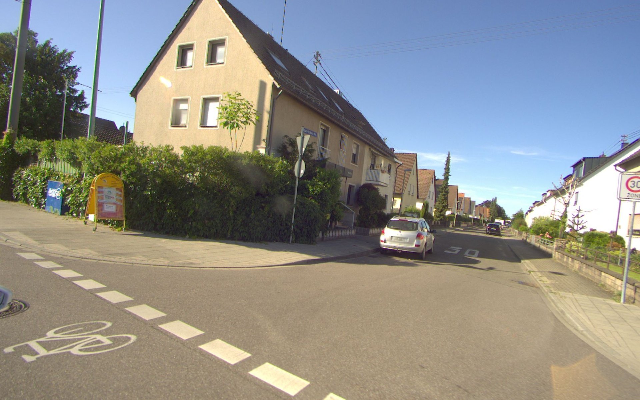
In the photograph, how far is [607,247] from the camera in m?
20.5

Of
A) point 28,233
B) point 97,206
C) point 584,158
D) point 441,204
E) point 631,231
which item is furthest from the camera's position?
point 441,204

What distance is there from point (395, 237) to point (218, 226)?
6218mm

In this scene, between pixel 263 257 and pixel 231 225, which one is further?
pixel 231 225

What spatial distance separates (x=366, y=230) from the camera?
59.0 ft

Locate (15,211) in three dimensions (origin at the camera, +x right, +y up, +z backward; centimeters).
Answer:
(-968, -7, -1042)

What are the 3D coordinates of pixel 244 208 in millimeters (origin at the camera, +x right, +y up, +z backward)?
(-2332, 17, -9986)

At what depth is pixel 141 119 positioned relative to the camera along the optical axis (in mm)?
17502

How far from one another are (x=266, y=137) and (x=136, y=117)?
8841 millimetres

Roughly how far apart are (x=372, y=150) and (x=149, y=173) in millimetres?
18820

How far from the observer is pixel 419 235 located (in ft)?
39.4

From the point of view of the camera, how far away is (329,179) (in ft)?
46.0

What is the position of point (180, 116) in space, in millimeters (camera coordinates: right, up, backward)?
(-7126, 4495, -16667)

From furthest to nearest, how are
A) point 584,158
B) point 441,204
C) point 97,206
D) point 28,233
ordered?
point 441,204
point 584,158
point 97,206
point 28,233

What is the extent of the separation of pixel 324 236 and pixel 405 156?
121 feet

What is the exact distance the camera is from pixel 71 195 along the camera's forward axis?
10.5 meters

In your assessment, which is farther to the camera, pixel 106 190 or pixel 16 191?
pixel 16 191

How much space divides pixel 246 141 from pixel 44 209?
24.3 feet

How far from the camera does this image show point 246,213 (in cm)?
1002

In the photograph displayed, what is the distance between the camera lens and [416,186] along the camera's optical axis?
49241 millimetres

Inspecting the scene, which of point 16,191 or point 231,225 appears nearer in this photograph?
point 231,225

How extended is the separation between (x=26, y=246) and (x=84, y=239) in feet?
3.98

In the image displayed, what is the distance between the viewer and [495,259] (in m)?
15.5
